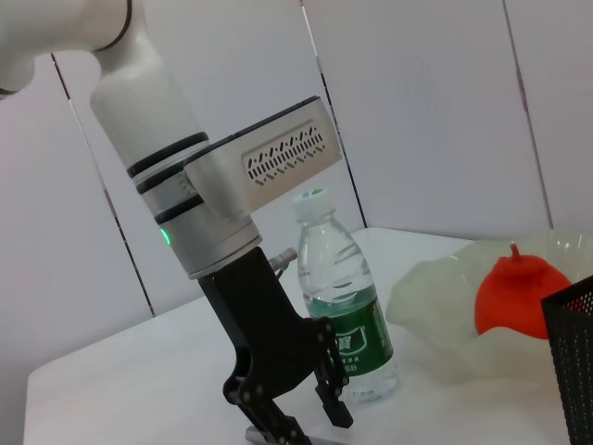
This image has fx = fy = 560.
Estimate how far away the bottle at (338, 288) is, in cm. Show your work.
Real span ≈ 17.8 cm
Opposite edges: (309, 192), (372, 401)
Span in pixels = √((372 - 309)² + (401 - 192)²) = 218 px
Distance = focal length · real span / span in pixels = 560 · 17.8 / 218 = 45.7 cm
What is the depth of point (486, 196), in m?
0.74
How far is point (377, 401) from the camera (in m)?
0.46
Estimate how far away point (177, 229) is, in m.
0.33
